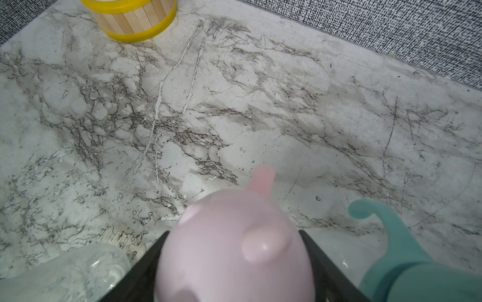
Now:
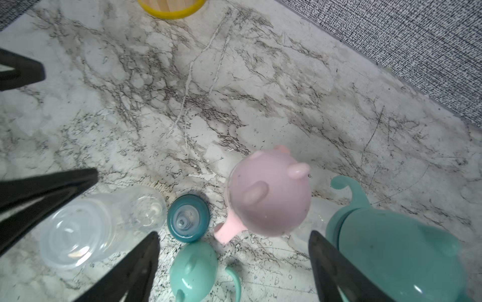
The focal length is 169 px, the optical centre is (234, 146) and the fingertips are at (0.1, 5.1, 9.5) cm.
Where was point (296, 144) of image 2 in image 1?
[294, 159]
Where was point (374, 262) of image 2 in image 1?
out of view
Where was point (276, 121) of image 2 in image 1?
[266, 134]
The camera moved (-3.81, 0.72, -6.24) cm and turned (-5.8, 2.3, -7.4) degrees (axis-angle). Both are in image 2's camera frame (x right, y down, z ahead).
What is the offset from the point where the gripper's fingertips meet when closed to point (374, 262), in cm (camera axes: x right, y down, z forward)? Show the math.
In image 1: out of view, so can't triangulate
Depth by eye ≈ 12.5 cm
Right of the camera ≈ 10.4 cm
Down from the camera ≈ 8.0 cm
Offset = (right, down, depth) − fingertips = (10.4, 8.0, 12.5) − (0.1, 5.1, 9.5) = (10.3, 2.9, 3.0) cm
Between the fingers? no
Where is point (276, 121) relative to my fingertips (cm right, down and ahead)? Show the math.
In image 1: (266, 134)
Lens distortion: small
Corrected for the turn = (266, 134) rotated by (5.8, -2.3, 7.4) degrees = (262, 121)
Disparity in x = 262 − 276 = -14 px
Pixels from centre = 262 − 234 = 28 px
Depth = (focal length × move right − pixels from centre × move ahead) ÷ disparity = (169 × (-3.81) − 28 × (-6.24)) ÷ (-14) = (-643.89 − (-174.72)) ÷ (-14) = -469.17 ÷ (-14) = 33.5 cm
Right of the camera ≈ 8.3 cm
Down from the camera ≈ -4.7 cm
Offset = (right, down, depth) − fingertips = (8.3, -4.7, 33.5) − (0.1, 5.1, 9.5) = (8.2, -9.8, 24.0) cm
Between the fingers? no
